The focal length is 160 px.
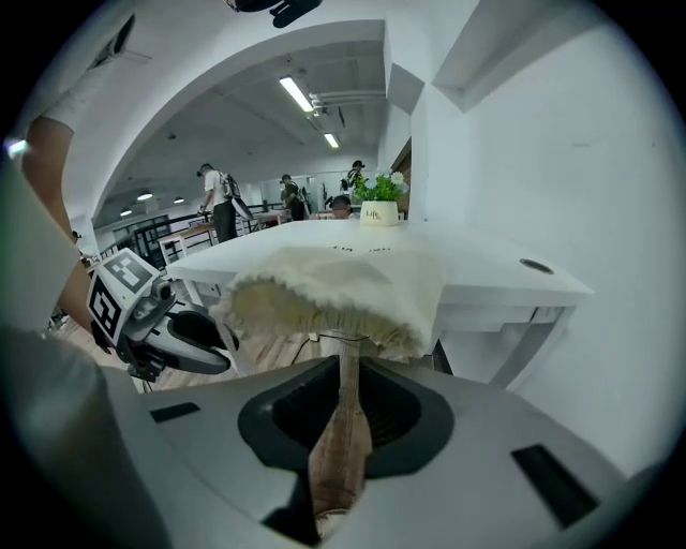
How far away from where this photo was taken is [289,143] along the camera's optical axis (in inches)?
191.94

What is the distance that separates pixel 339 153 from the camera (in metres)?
4.929

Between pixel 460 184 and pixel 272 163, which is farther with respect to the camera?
pixel 272 163

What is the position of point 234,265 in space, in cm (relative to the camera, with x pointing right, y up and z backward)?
(-18.0, 1.7, -24.1)

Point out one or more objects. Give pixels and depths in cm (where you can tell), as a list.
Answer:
- bag (344, 284)
- potted plant (378, 213): 48.3 cm

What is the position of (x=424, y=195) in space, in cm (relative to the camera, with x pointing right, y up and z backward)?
(40.7, 39.5, -70.7)

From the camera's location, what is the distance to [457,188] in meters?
0.628

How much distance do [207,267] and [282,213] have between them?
4.213 metres

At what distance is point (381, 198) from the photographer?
47.2cm

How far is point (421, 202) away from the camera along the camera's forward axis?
765 mm

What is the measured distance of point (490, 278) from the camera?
0.167 meters

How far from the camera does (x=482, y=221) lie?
0.521m

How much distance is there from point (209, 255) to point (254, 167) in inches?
284.82

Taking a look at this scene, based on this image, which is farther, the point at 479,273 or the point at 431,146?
the point at 431,146

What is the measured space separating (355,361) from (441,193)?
1075mm

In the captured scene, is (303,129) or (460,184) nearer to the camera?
(460,184)

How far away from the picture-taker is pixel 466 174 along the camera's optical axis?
1.912 feet

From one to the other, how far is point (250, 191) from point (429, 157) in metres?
7.111
